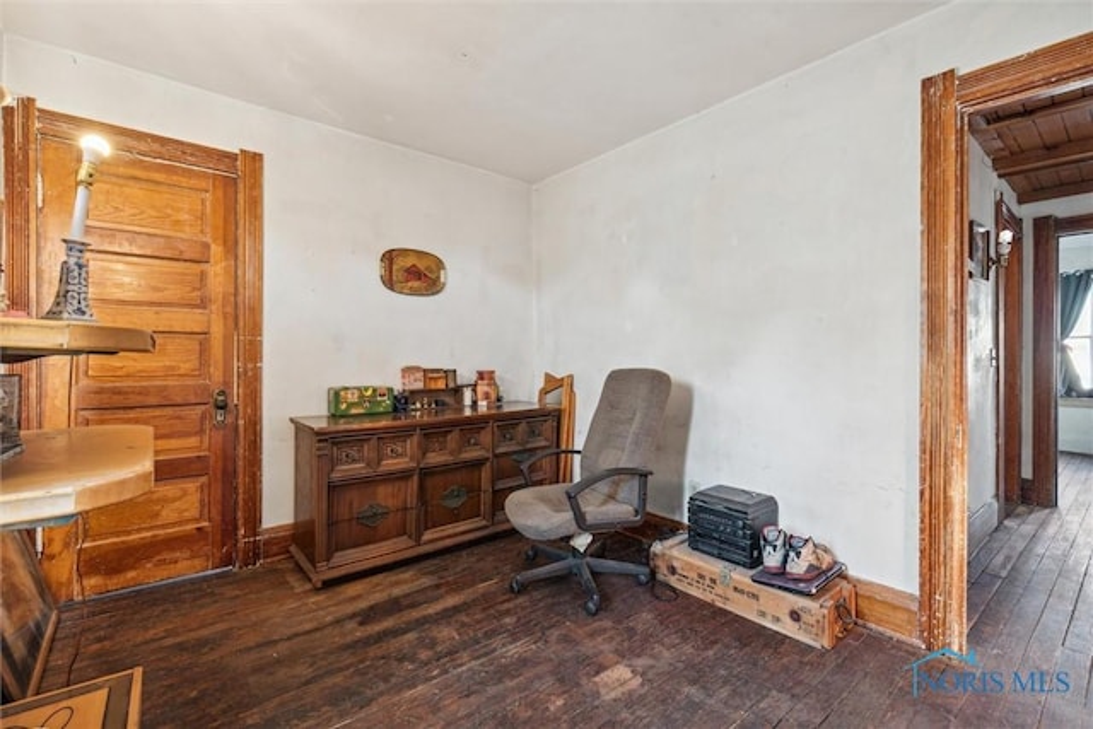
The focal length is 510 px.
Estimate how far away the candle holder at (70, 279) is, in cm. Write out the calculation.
Endpoints: (79, 239), (67, 320)
Actual span: about 17.5 cm
Span in pixels = sqrt((79 - 67)^2 + (320 - 239)^2) = 82 px
Depth = focal length * actual span / span in pixels = 510 * 17.5 / 82 = 108.8 cm
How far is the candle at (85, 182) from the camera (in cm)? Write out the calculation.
Endpoints: (95, 134), (83, 241)
Actual span: about 23.5 cm
Span in pixels = sqrt((95 - 83)^2 + (241 - 134)^2) = 108 px
Depth = focal length * actual span / span in pixels = 510 * 23.5 / 108 = 111.0 cm
